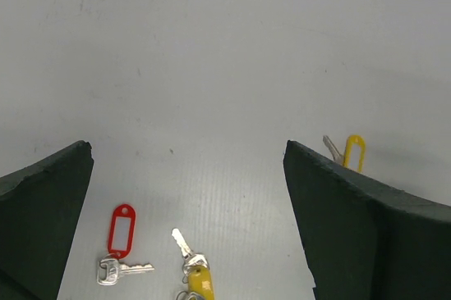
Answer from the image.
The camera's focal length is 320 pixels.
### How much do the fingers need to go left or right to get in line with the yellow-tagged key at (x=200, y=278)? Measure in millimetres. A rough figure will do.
Right 11mm

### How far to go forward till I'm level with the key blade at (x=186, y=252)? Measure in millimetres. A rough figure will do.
Approximately 10mm

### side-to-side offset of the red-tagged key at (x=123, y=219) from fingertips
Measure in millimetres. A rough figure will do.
Left 63mm

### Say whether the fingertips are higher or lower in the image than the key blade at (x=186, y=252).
Higher

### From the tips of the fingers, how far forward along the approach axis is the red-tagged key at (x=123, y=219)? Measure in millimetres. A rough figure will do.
Approximately 33mm

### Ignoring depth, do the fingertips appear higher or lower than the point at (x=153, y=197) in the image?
Higher

